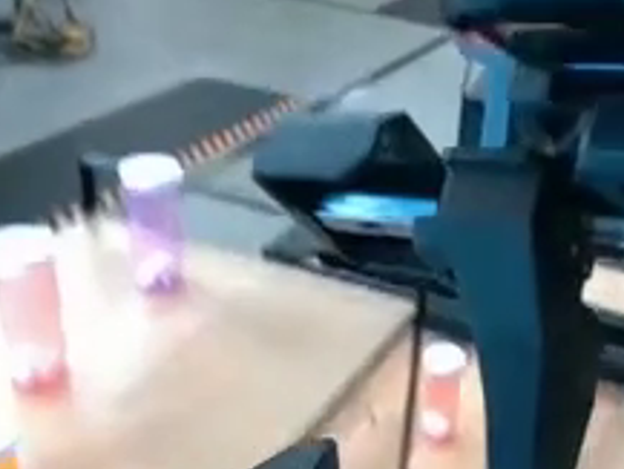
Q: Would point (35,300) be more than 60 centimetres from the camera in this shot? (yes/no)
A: no
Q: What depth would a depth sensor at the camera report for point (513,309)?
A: ~18.1 centimetres
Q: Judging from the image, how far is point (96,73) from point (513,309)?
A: ~395.1 centimetres
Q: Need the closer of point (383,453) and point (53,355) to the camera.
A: point (53,355)
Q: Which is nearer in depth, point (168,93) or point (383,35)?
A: point (168,93)
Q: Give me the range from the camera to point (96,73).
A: ~398.7 centimetres
